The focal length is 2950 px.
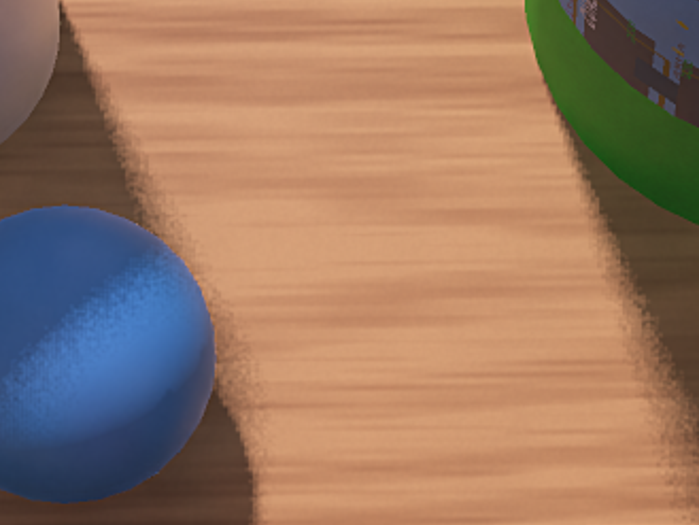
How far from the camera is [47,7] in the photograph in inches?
17.28

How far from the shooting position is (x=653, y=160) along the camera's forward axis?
43.5 cm

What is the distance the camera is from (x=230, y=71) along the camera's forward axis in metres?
0.461

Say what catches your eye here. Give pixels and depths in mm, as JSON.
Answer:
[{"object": "ball", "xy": [66, 353], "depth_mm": 405}]

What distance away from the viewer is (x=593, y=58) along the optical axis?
0.420 m

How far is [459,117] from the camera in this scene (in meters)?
0.457

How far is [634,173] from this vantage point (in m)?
0.446
